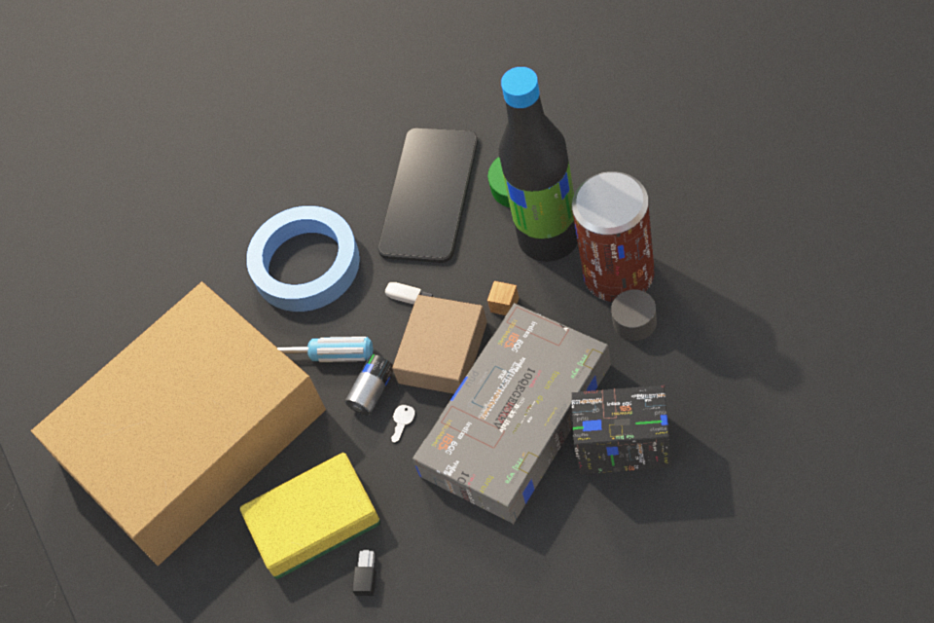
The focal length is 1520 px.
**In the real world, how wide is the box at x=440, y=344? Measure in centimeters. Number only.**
7

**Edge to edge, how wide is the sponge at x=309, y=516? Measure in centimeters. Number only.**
7

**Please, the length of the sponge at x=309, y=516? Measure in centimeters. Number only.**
10

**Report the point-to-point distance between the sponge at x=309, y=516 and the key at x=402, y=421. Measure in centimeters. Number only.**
13

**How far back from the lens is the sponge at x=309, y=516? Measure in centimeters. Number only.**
131

